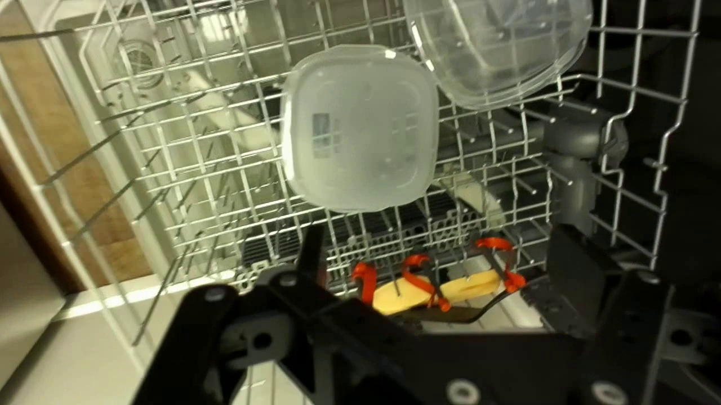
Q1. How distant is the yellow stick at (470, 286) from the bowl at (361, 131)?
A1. ~30.2 cm

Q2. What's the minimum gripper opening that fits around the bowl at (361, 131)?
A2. ~14.7 cm

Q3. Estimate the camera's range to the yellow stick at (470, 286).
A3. ~57.2 cm

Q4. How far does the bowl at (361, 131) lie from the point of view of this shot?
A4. ~38.3 cm

